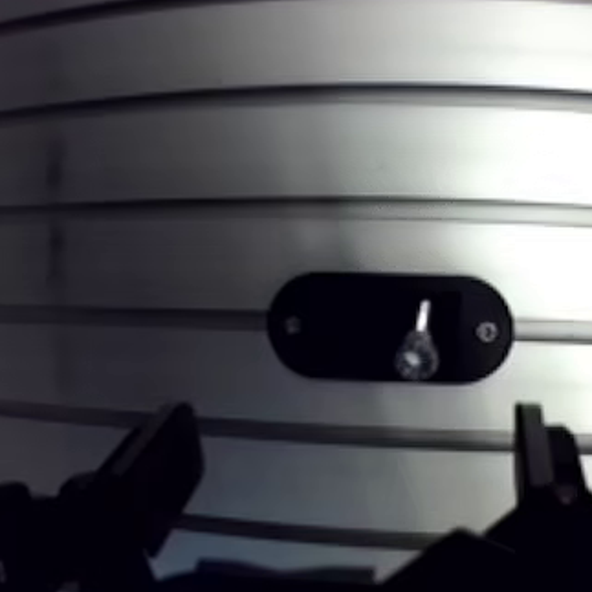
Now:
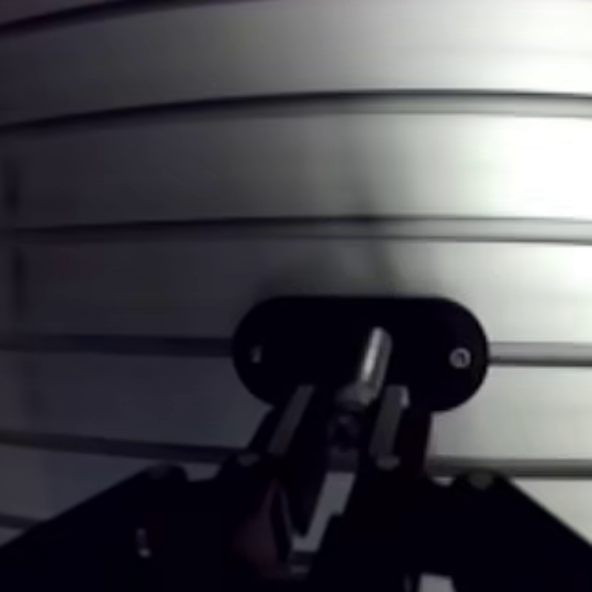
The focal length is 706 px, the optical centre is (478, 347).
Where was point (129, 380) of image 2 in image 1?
[159, 354]
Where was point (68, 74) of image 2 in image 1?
[117, 60]
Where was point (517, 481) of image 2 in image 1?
hidden
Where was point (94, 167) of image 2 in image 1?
[138, 148]
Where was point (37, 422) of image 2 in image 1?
[63, 396]
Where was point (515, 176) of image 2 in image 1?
[538, 164]
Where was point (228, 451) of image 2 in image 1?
[259, 424]
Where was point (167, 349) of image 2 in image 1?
[199, 324]
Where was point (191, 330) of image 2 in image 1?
[225, 305]
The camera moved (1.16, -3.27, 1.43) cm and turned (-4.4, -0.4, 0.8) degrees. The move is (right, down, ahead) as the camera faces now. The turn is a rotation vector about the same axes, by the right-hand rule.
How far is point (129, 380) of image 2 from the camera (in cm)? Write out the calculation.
Same point in image 1: (159, 354)
Lens distortion: too large to triangulate
Depth ≈ 28.9 cm
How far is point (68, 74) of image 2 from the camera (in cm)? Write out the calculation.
Same point in image 1: (117, 60)
Lens distortion: too large to triangulate
Depth ≈ 25.6 cm
